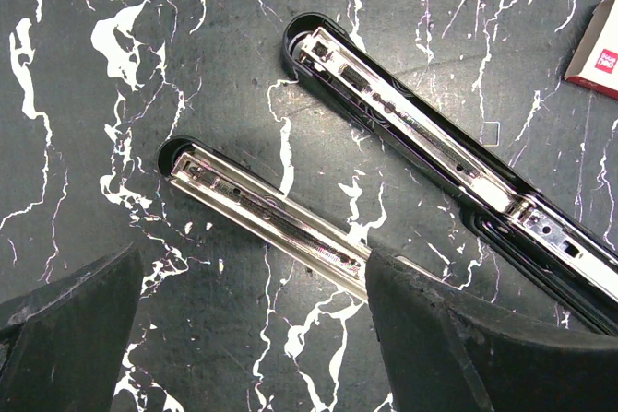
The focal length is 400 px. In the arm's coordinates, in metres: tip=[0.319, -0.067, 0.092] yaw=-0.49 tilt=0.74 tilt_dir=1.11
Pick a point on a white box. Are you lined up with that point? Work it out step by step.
White box: pixel (613, 60)
Where the gripper would land if lowered straight down: (255, 225)
Offset right in the picture ≈ 0.177 m
Offset up in the picture ≈ 0.083 m
Picture right, in the arm's axes = (cos(yaw), sin(yaw)) = (cos(-0.49), sin(-0.49)) = (0.882, -0.471)
Picture up, in the arm's axes = (-sin(yaw), cos(yaw)) = (0.471, 0.882)
Move = offset right × picture right + offset up × picture up = 0.177 × (0.882, -0.471) + 0.083 × (0.471, 0.882) = (0.195, -0.010) m
Goal = tip + move = (0.319, -0.067) + (0.195, -0.010) = (0.514, -0.077) m
Length of the move = √(0.195² + (-0.010)²) = 0.195 m
Lined up (within 0.02 m)? 0.195 ≥ 0.02, so no
